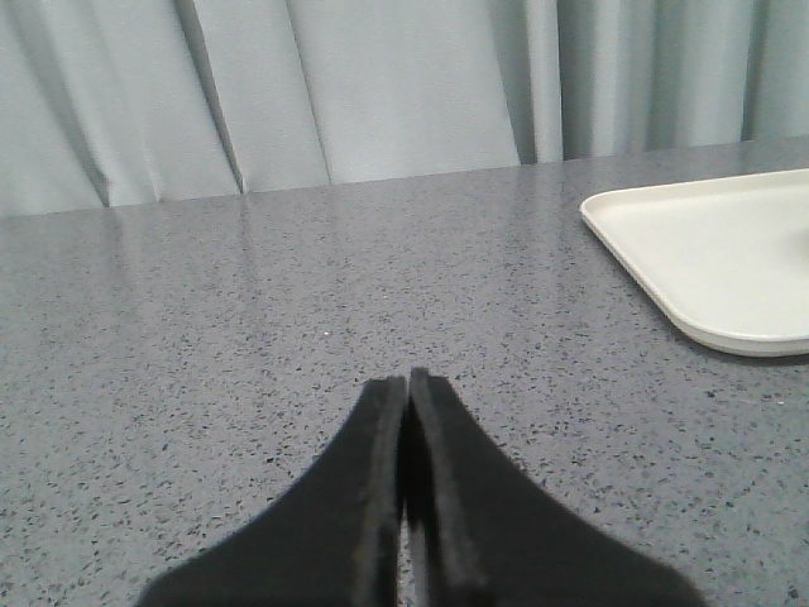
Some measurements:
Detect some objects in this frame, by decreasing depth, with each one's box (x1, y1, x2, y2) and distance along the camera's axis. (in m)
white curtain: [0, 0, 809, 215], 0.584 m
white plastic tray: [580, 169, 809, 357], 0.355 m

